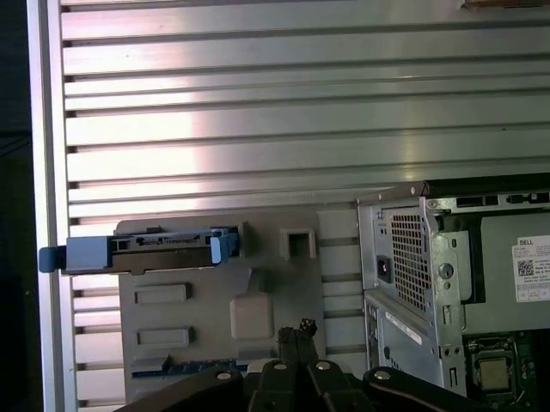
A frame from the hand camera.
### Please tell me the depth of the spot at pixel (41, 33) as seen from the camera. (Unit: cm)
37.8 centimetres.

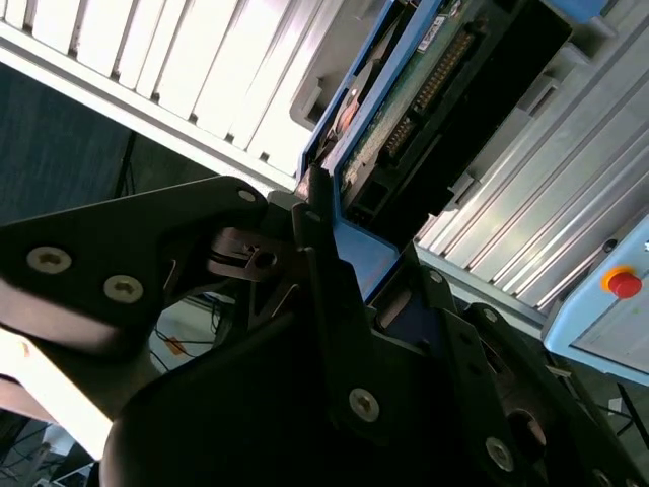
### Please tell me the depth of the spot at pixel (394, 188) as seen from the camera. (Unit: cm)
13.0 centimetres.

